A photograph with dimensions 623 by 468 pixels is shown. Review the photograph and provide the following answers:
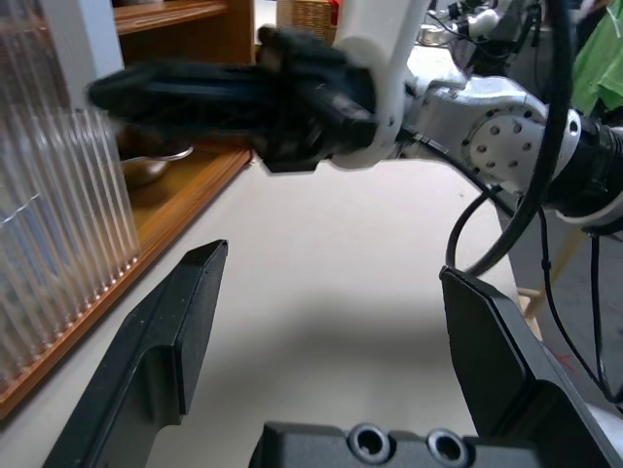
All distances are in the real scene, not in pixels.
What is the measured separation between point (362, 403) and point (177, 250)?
185 mm

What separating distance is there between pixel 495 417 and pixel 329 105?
10.8 cm

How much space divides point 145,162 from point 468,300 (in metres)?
0.34

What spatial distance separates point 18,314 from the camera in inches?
7.20

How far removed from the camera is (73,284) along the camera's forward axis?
21.2cm

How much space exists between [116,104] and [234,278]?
0.18 meters

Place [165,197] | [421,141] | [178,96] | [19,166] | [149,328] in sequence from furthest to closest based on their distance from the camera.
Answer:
[165,197] → [421,141] → [19,166] → [178,96] → [149,328]

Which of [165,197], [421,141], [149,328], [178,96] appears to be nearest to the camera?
[149,328]

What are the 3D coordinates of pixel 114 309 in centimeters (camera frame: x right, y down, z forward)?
(-13.2, 5.0, 25.3)

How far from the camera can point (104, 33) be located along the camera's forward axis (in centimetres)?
17.0

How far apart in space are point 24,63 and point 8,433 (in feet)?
0.57

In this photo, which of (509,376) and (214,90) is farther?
(214,90)

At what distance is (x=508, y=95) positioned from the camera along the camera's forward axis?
0.684 feet

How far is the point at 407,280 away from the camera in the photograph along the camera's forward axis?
0.30m

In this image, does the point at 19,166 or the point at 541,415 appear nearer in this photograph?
the point at 541,415

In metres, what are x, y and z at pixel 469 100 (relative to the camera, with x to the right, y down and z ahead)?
(0.086, -0.074, 0.208)

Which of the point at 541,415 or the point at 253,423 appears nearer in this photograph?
the point at 541,415

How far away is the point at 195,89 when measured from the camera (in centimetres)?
13.5

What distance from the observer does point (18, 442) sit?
0.599ft

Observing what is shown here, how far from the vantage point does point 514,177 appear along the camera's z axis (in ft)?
0.77

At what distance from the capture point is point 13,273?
17.5 cm

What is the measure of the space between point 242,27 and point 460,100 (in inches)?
9.12

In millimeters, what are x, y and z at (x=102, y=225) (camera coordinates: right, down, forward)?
(-123, -6, 223)
